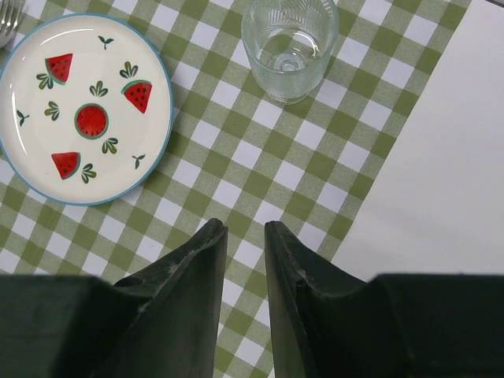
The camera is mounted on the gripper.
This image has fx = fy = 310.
Along where the gripper points, the separation between its tips and the fork is 29.4 cm.
